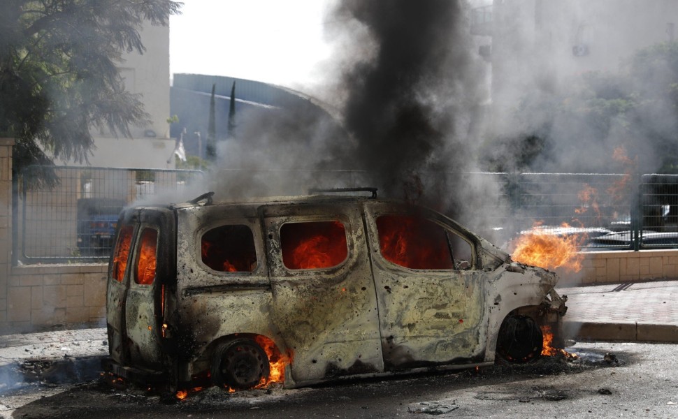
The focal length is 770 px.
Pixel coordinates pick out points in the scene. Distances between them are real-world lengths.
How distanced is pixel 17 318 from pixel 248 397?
530cm

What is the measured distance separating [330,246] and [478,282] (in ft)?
4.50

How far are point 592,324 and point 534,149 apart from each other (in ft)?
46.1

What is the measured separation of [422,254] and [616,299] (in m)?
5.87

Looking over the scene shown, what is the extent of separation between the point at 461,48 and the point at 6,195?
654cm

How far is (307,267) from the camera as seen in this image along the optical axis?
6.46 meters

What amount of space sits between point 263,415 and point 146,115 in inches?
303

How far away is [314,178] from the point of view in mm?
10797

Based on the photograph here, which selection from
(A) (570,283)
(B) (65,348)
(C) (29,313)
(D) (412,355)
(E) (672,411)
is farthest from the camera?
(A) (570,283)

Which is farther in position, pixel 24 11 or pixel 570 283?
pixel 570 283

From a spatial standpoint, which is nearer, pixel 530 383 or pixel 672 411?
pixel 672 411

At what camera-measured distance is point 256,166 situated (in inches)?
416

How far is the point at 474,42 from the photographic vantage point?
11570mm

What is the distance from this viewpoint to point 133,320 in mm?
6328

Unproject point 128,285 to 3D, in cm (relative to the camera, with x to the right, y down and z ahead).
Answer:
(-179, 65, 650)

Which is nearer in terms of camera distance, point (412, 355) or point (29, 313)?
point (412, 355)

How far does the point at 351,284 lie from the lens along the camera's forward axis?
252 inches

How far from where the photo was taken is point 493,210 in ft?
41.7

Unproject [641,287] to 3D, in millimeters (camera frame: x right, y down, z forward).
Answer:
(5128, 1322, 13000)

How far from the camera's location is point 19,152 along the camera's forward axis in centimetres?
1102

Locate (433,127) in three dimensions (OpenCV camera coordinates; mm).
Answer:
(1261, -1102, 10281)

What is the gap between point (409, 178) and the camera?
29.9 feet

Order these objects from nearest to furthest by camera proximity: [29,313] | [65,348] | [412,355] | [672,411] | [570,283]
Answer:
[672,411] < [412,355] < [65,348] < [29,313] < [570,283]
